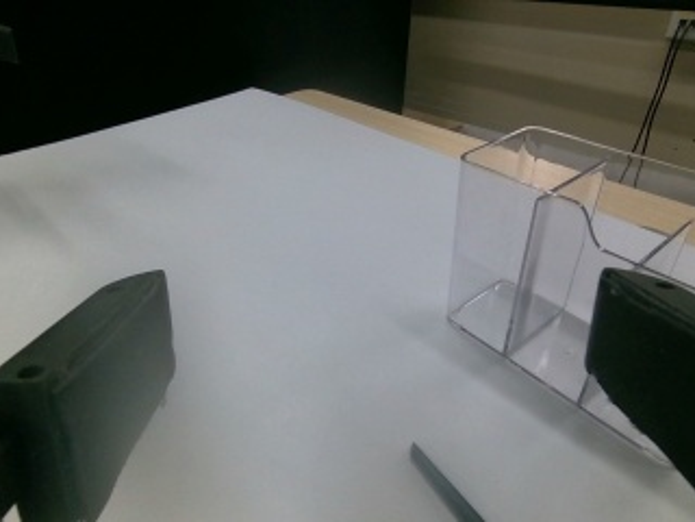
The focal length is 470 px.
The vector from the organiser located at 574,283 to pixel 179,146 has a length of 45cm.
Of the two, pixel 213,116 and the organiser located at 574,283, the farther is pixel 213,116.
The Euclidean distance from pixel 570,127 to pixel 398,194 measures 129cm.
In this image, the depth of pixel 398,194 is roughly 40cm.
